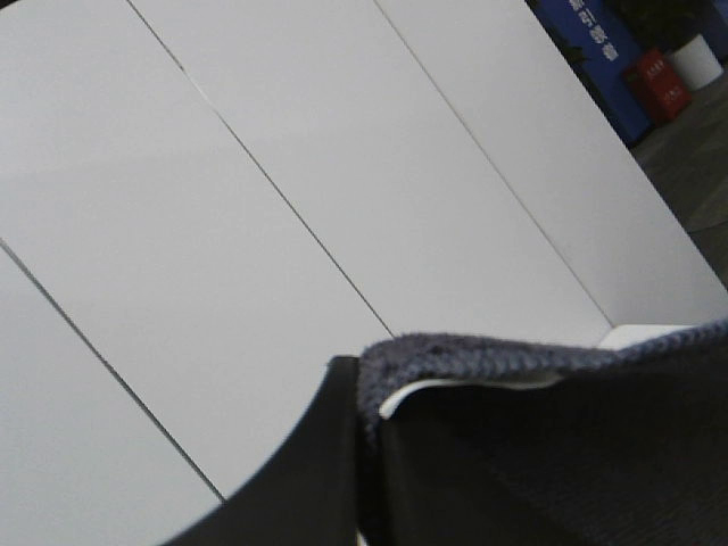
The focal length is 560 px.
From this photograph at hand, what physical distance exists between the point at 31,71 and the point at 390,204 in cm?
65.0

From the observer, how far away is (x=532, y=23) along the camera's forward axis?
52.62 inches

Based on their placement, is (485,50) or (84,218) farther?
(485,50)

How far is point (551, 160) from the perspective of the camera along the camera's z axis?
1.287m

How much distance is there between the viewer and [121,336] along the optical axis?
89.9 cm

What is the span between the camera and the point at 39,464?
2.740 feet

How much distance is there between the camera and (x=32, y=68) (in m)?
0.906

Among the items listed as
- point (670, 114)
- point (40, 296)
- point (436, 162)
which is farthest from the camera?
point (670, 114)

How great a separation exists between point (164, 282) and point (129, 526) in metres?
0.374

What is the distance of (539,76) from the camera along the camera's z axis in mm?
1317

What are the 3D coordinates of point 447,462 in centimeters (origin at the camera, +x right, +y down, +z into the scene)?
(1.2, 2.9, 7.8)

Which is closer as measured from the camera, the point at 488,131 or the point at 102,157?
the point at 102,157

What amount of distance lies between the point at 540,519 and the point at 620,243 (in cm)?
140.2

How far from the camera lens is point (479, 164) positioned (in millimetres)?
1200

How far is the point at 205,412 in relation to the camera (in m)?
0.928

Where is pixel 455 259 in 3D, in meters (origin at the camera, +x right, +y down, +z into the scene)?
(0.192, 0.024, 1.148)

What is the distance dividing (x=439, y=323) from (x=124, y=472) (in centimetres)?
60.6

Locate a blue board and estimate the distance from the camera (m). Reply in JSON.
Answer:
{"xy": [593, 44], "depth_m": 4.705}
